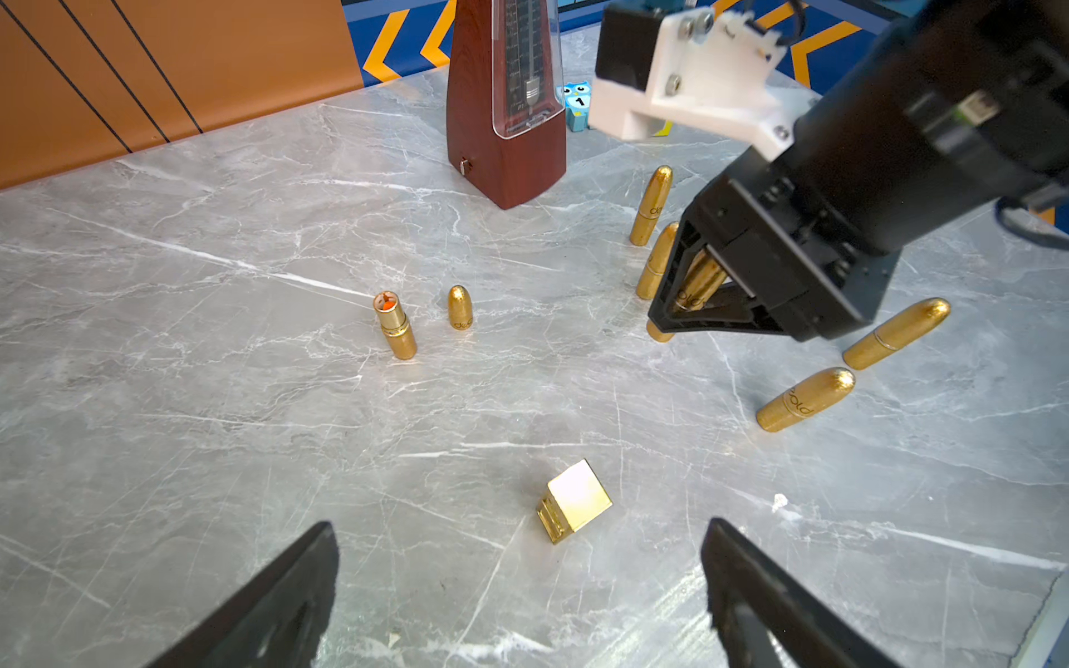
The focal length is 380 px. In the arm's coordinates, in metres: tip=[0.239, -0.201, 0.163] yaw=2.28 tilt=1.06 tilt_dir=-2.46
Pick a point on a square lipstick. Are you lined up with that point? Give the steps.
Square lipstick: at (576, 501)
Going straight down, the gripper lands at: (506, 571)
Gap right in the image ≈ 0.030 m
Gap up in the image ≈ 0.022 m
Image right, in the arm's axes = (cos(yaw), sin(yaw)) = (cos(2.28), sin(2.28)) = (-0.651, 0.759)
Image up, in the arm's axes = (-sin(yaw), cos(yaw)) = (-0.759, -0.651)
Move = gap right × image right + gap up × image up = 0.030 × (-0.651, 0.759) + 0.022 × (-0.759, -0.651) = (-0.036, 0.008) m
New position = tip + move = (0.239, -0.201) + (-0.036, 0.008) = (0.203, -0.193) m
Distance to move = √((-0.036)² + 0.008²) = 0.037 m
Lined up (within 0.02 m)? 0.037 ≥ 0.02, so no
